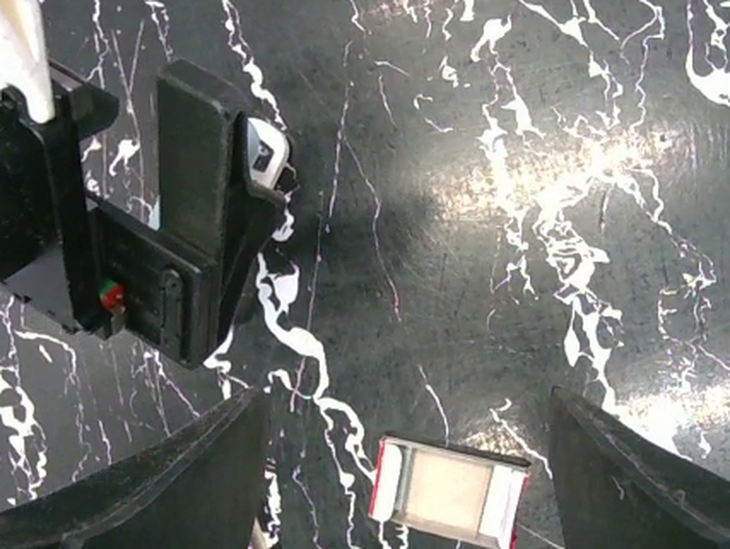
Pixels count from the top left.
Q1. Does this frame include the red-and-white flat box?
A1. Yep

